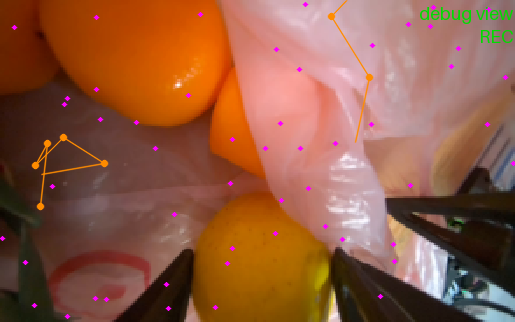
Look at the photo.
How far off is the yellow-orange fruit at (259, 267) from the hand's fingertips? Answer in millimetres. 22 millimeters
